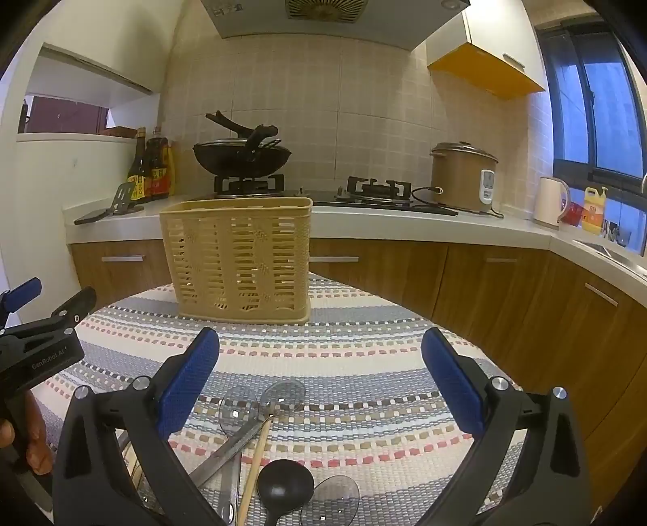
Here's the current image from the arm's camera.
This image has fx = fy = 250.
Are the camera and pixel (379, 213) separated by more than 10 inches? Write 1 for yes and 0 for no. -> 1
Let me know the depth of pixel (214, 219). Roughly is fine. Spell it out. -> ten inches
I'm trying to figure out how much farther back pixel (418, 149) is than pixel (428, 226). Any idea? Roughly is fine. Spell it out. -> twenty inches
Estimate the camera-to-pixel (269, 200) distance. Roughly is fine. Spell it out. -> twelve inches
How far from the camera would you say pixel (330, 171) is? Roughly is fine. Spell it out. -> thirty-nine inches
